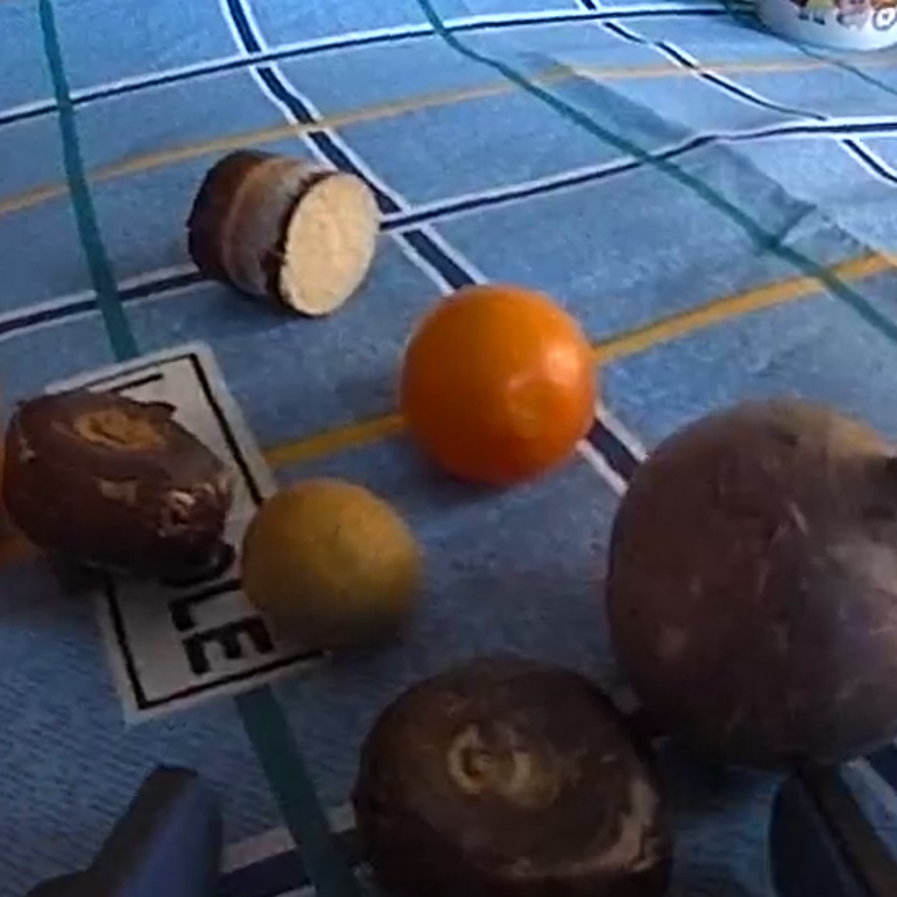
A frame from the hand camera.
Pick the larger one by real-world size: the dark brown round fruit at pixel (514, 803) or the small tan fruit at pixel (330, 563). The dark brown round fruit
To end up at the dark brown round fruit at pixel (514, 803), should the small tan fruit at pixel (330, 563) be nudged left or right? Right
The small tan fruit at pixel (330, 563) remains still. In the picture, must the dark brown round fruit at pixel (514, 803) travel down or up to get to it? Up
